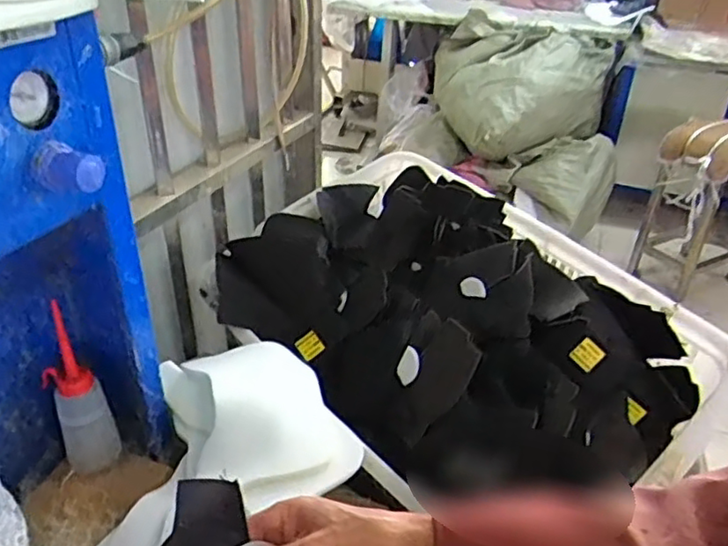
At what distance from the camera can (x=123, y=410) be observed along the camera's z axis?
690mm

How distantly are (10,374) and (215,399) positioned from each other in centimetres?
19.3

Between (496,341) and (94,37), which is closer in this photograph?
(94,37)

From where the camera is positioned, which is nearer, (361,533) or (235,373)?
(361,533)

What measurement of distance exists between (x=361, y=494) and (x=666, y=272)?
1.933 meters

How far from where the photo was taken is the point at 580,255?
2.728 ft

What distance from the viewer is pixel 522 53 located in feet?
7.561

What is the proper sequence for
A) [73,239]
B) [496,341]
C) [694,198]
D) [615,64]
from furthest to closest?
[615,64]
[694,198]
[496,341]
[73,239]

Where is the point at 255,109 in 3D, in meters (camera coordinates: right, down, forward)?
(-0.159, -0.239, 0.943)

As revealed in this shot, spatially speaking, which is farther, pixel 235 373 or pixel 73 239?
pixel 235 373

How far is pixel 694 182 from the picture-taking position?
194.2 centimetres

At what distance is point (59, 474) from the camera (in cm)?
65.0

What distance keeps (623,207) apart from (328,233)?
2.038 m

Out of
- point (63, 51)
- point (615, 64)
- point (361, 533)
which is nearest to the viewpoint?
point (361, 533)

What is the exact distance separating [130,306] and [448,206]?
46.9 cm

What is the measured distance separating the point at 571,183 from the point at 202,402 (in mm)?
1763

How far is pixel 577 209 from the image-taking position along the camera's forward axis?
2.137 m

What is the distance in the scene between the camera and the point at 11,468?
62.7 cm

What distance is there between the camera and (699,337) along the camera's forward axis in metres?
0.751

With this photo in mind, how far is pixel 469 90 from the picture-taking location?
2247mm

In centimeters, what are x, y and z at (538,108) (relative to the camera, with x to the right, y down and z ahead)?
(57.4, -54.1, 214.9)

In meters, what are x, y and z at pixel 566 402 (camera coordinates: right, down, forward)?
(0.232, 0.148, 0.748)
